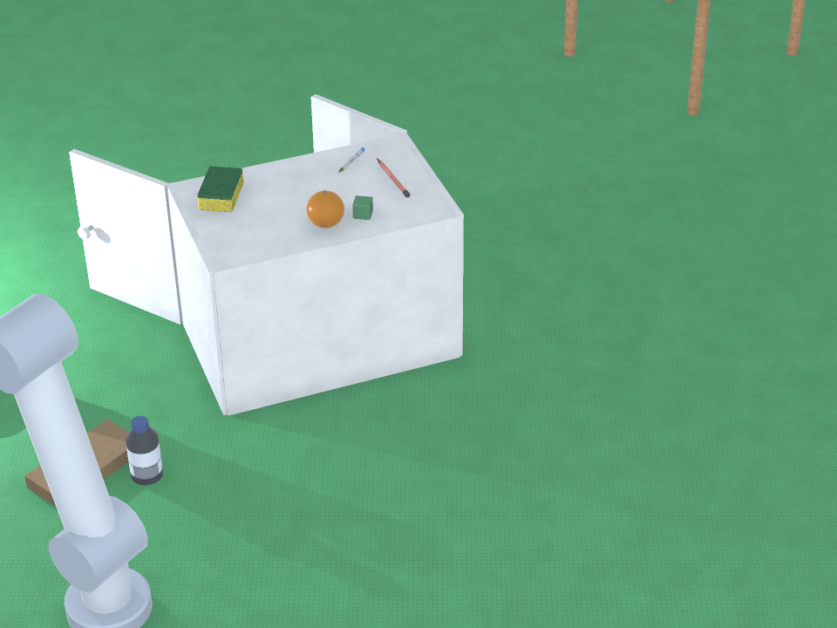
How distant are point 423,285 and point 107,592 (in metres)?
0.834

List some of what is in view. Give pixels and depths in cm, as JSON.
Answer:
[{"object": "cube", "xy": [363, 208], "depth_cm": 321.3}, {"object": "sponge", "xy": [220, 189], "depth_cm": 325.1}]

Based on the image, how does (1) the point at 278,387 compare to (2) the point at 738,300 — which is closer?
(1) the point at 278,387

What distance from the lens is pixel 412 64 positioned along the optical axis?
4.307m

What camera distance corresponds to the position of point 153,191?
3.344m

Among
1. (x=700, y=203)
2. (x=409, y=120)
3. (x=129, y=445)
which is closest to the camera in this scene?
(x=129, y=445)

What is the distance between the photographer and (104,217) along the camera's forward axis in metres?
3.467

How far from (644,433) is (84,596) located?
3.444ft

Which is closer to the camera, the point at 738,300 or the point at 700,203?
the point at 738,300

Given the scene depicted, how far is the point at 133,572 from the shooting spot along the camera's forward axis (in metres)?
2.955

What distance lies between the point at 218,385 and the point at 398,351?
345 millimetres

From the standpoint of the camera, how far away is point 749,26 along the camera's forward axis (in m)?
4.435

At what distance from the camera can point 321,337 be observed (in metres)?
3.284

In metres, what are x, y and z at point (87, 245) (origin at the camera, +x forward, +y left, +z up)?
(3.544, 0.654, 0.135)

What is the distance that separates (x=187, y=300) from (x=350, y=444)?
0.435 meters

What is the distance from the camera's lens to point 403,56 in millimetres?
4337

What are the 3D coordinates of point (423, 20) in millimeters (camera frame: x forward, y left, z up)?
(4474, -12, 732)

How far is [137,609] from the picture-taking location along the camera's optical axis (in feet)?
9.487
